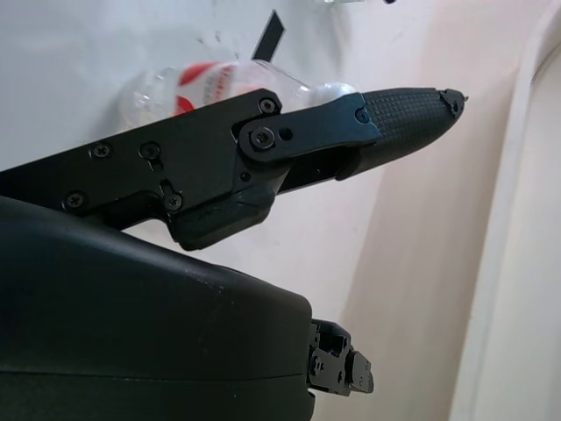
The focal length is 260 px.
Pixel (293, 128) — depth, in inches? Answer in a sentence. Measured from the camera, pixel (293, 128) is 2.8 in away.
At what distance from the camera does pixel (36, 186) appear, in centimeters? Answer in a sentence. The camera is separated from pixel (36, 186) by 5.8 cm.
